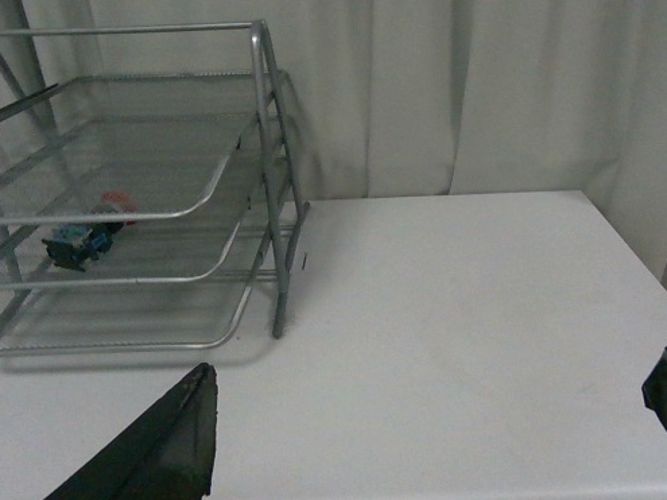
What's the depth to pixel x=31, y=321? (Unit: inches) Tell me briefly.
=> Pixel x=31, y=321 has a depth from the camera of 22.4 inches.
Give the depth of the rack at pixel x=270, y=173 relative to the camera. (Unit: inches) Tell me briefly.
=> Seen from the camera, the rack at pixel x=270, y=173 lies at a depth of 20.5 inches.
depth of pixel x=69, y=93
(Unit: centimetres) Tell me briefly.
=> The distance from the camera to pixel x=69, y=93 is 66.8 centimetres.
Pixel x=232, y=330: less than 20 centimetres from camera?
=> No
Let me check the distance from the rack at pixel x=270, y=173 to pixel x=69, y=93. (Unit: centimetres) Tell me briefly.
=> The rack at pixel x=270, y=173 and pixel x=69, y=93 sit about 32.0 centimetres from each other.
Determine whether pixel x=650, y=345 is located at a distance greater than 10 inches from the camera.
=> Yes
